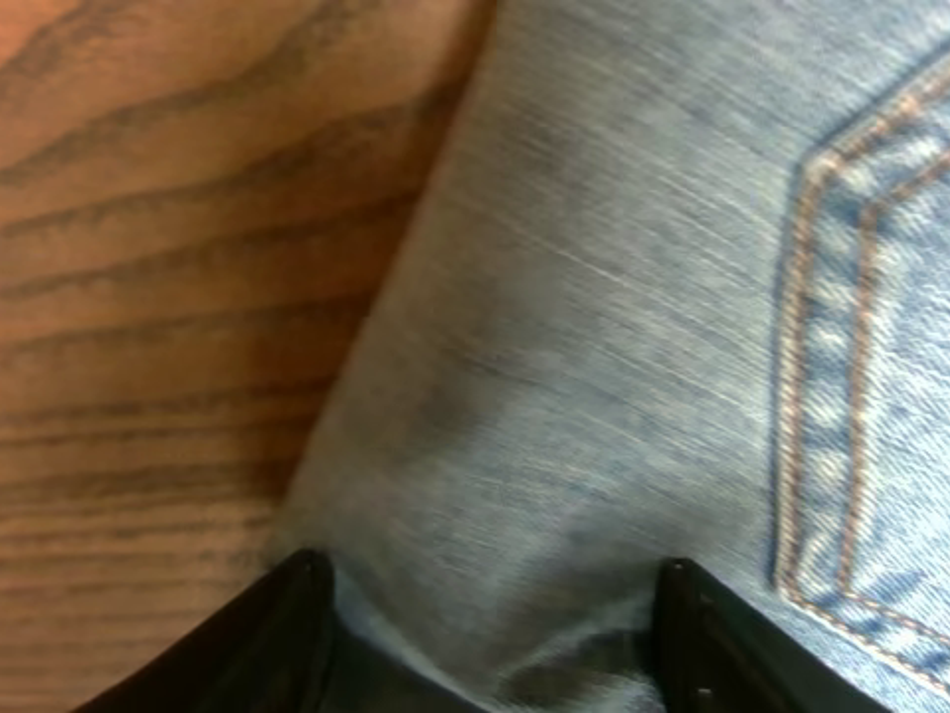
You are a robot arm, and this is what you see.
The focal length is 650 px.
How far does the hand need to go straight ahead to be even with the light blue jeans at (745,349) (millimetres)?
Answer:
About 17 millimetres
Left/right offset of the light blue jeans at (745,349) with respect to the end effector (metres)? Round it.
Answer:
0.04 metres to the right
